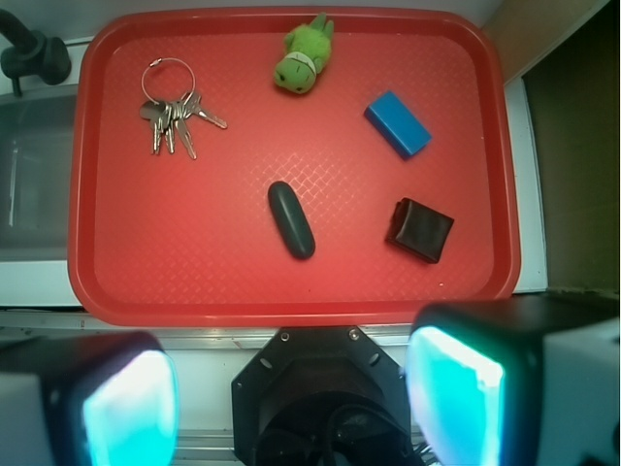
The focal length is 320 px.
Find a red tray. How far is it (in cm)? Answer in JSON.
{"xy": [195, 262], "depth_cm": 27.8}
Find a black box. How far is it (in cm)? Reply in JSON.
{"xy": [421, 228], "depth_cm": 26.0}
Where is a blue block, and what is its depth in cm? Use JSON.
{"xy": [397, 123], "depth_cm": 28.0}
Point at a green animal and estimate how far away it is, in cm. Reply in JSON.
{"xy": [304, 56], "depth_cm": 26.8}
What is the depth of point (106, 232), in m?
0.278
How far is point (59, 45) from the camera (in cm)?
28.3
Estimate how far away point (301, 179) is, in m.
0.287
